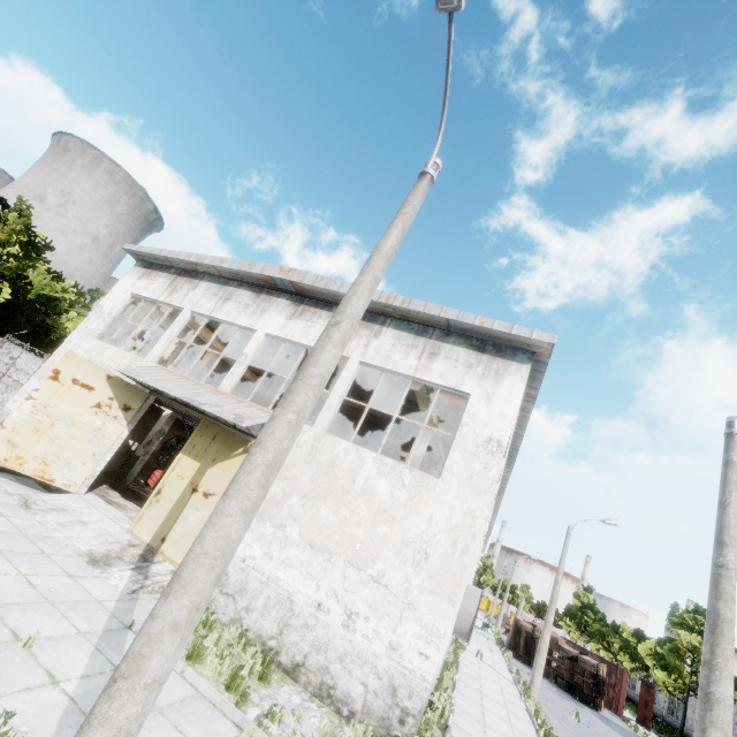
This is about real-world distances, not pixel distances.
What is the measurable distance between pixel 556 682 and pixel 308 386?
36717 millimetres

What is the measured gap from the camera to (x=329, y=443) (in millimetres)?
10891

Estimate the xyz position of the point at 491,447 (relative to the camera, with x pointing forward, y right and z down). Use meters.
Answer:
(9.74, 3.24, 2.09)

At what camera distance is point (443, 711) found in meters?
10.2

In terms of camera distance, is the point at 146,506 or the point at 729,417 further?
the point at 146,506

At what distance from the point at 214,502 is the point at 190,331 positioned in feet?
45.4

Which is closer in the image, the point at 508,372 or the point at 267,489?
the point at 267,489

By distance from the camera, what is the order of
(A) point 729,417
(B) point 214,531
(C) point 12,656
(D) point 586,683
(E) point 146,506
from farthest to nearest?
(D) point 586,683
(E) point 146,506
(A) point 729,417
(C) point 12,656
(B) point 214,531

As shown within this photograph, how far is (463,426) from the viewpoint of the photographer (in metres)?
10.2

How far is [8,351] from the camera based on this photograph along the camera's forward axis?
1736 centimetres

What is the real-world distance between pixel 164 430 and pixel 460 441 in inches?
602

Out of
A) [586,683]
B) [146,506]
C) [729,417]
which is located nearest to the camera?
[729,417]

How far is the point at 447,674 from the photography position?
45.5ft

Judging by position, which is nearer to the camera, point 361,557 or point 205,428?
point 361,557

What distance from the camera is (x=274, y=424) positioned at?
13.5ft

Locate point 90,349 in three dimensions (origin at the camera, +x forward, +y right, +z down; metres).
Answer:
(15.71, -11.86, -0.81)

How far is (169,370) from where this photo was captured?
13.9 meters

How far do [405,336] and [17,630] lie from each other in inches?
415

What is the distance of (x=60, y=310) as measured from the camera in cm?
2130

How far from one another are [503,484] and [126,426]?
2152 centimetres

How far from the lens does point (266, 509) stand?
1035 centimetres

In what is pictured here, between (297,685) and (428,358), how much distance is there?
8.77 meters

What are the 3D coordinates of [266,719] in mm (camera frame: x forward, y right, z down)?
(6410, -1773, 6100)
